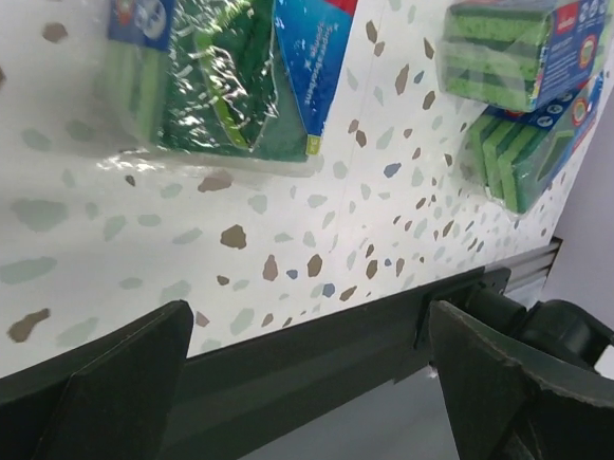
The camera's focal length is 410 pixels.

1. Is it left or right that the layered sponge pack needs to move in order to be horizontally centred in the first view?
left
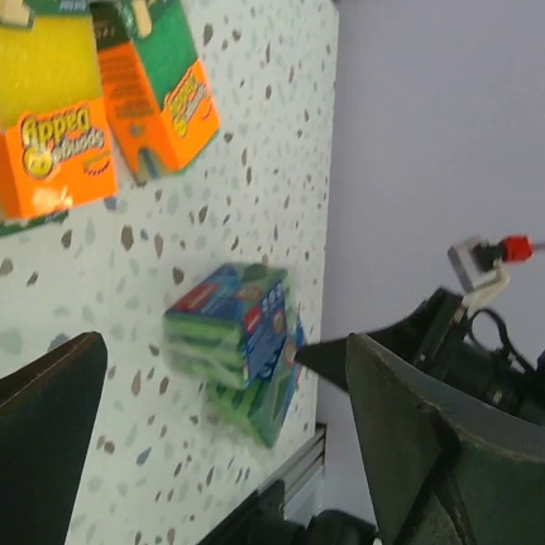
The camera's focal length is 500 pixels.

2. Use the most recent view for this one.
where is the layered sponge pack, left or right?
left
